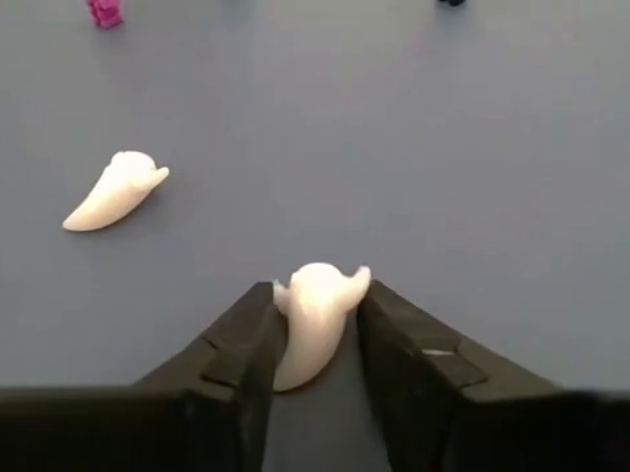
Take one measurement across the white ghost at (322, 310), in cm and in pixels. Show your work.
Actual size: about 2.4 cm
Edges: (321, 369), (323, 262)
Size in pixels = sqrt((323 - 321)^2 + (369 - 262)^2) = 107 px
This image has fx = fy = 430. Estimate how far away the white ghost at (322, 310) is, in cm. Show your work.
Depth = focal length * actual size / size in pixels = 430 * 2.4 / 107 = 9.6 cm
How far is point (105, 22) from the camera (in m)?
0.172
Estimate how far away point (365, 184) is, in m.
0.122
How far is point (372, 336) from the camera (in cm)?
9.2
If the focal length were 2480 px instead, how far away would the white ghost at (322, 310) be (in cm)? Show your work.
Depth = focal length * actual size / size in pixels = 2480 * 2.4 / 107 = 55.6 cm
